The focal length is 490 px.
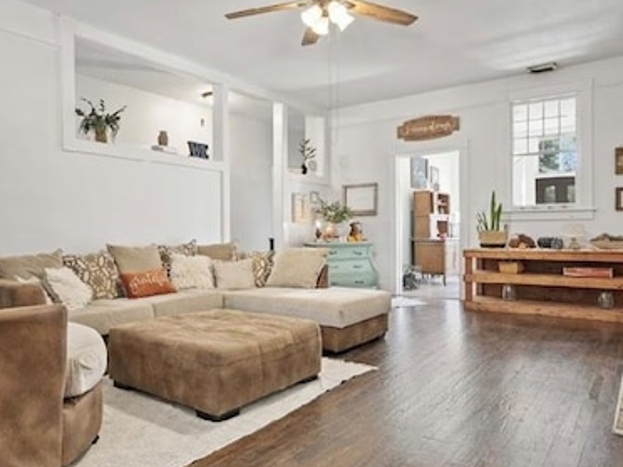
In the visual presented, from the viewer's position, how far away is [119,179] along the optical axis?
4.81 meters

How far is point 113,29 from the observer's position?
4582mm

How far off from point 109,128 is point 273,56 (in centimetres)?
198

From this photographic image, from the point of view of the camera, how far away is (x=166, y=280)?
431cm

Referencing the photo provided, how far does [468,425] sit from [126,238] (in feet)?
12.1

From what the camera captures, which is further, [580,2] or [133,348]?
[580,2]

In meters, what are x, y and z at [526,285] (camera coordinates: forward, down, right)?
(6.30, 0.64, 2.55)

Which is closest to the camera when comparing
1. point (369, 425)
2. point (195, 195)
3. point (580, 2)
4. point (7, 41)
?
point (369, 425)

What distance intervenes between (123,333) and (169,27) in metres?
3.14

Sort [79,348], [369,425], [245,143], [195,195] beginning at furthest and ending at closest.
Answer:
[245,143] → [195,195] → [369,425] → [79,348]

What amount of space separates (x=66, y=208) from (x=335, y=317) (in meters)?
2.63

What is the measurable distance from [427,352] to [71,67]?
3.98 m

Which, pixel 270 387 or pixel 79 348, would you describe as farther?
pixel 270 387

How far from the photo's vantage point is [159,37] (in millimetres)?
4835

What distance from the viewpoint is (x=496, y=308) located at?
627 cm

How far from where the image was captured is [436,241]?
29.8 feet

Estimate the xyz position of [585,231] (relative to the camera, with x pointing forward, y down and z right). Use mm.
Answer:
(6358, -5, 3221)

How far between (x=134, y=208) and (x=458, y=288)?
5615mm

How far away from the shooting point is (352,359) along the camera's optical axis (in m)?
3.78

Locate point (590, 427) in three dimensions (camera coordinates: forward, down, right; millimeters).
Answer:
(2568, 957, 1345)

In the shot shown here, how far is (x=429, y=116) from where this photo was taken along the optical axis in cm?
734

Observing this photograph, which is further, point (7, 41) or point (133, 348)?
point (7, 41)

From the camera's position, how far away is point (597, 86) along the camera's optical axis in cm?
632
